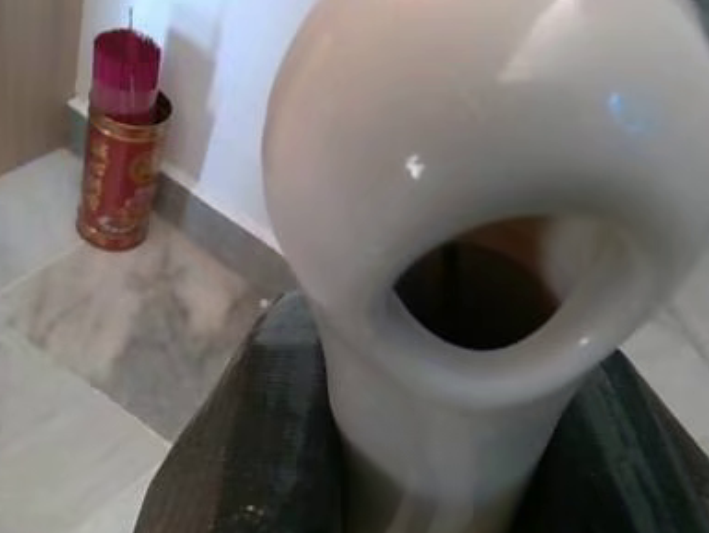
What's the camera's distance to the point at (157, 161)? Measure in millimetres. 1031
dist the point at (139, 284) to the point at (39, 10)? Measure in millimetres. 391
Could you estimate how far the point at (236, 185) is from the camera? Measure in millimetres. 1091
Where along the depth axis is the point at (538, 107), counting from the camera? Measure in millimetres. 54
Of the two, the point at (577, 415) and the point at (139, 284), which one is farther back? point at (139, 284)
